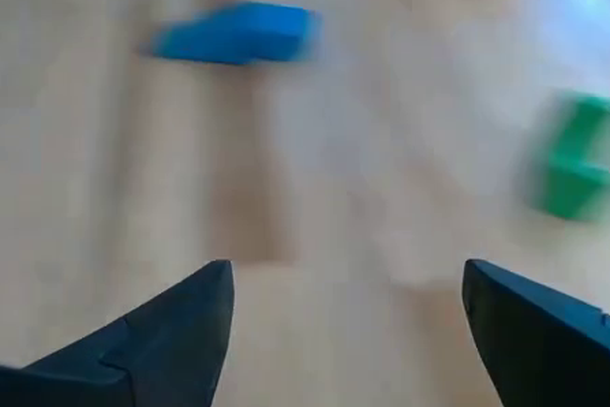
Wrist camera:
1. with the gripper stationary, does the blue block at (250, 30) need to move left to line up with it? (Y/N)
N
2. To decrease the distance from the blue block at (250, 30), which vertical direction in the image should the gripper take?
up
